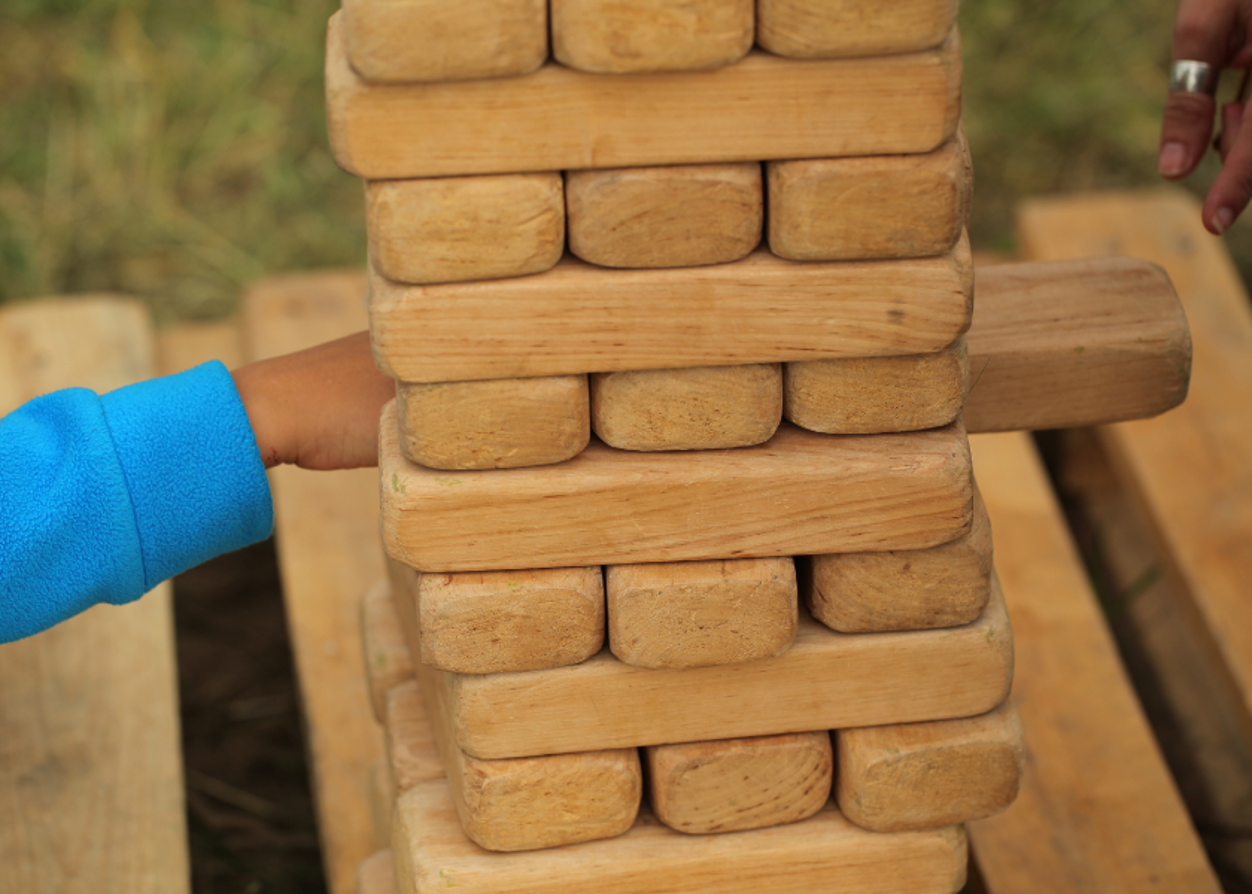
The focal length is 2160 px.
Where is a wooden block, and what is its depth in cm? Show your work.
Pixel: (640, 113)
Edge pixels: (331, 127), (957, 105)
Size in the image = sqrt((957 - 331)^2 + (127 - 105)^2) = 626 px
Actual size: about 18.8 cm
Distance from the camera = focal length * actual size / size in the image = 2160 * 18.8 / 626 = 64.9 cm
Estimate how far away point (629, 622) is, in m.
0.72
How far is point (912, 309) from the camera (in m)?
0.68
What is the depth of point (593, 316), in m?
0.67
